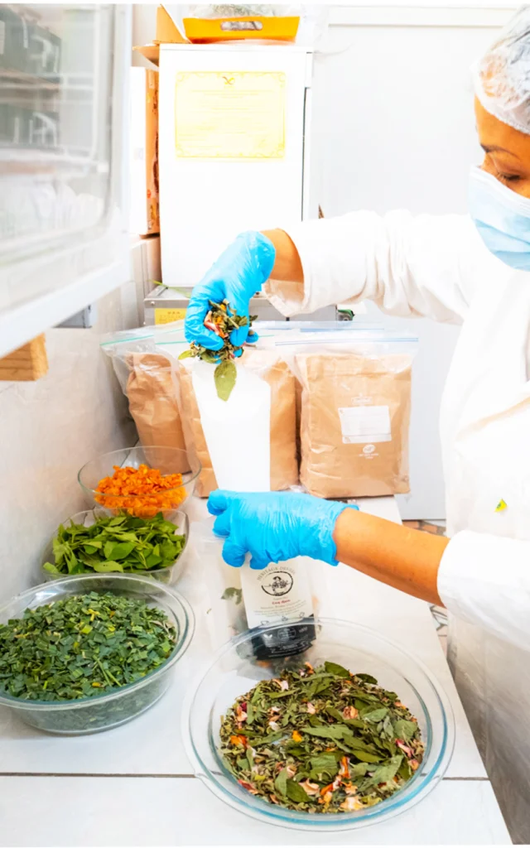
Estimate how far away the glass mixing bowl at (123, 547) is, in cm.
126.2
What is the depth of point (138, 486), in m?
1.378
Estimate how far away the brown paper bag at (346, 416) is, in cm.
154.0
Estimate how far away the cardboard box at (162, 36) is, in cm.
185.7
